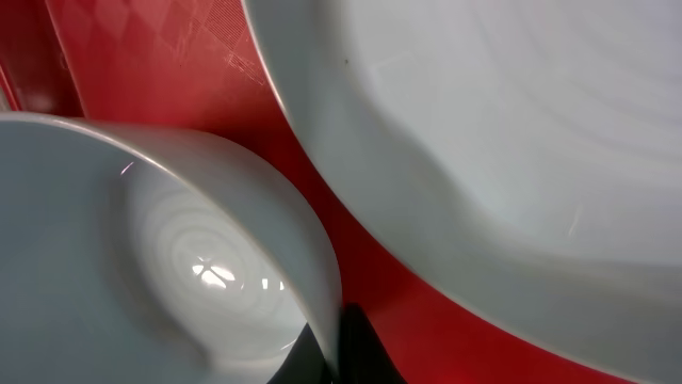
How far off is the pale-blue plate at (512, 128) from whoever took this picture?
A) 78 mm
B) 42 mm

A)

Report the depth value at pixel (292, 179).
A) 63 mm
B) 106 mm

B)

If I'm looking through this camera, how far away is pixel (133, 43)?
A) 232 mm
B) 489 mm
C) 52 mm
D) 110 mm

D)

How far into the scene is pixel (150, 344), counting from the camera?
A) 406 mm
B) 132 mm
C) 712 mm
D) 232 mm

B)

